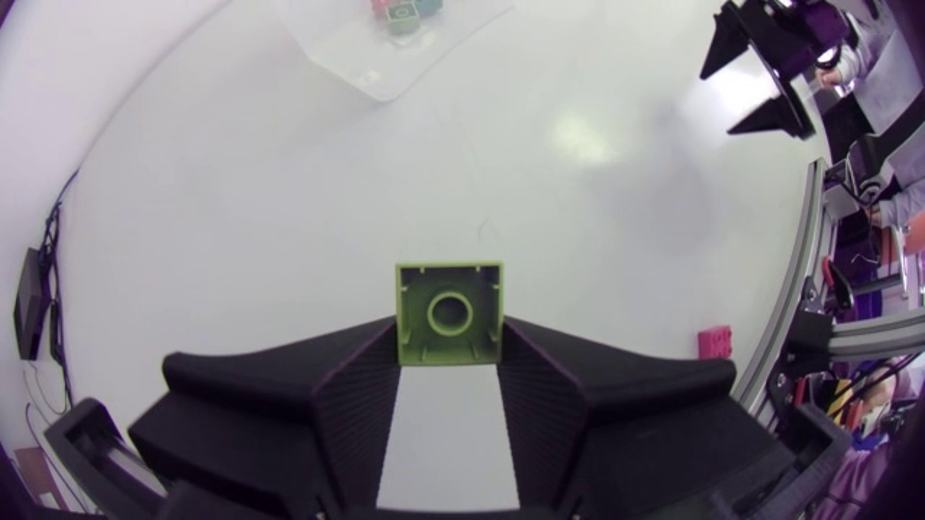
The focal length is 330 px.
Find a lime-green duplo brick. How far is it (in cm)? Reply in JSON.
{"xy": [450, 312], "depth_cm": 10.2}
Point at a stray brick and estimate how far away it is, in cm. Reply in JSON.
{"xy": [714, 343], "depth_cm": 21.9}
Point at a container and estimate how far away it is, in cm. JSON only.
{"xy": [354, 58], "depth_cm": 30.2}
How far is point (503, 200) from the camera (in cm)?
26.4
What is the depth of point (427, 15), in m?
0.318
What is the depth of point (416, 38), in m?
0.309
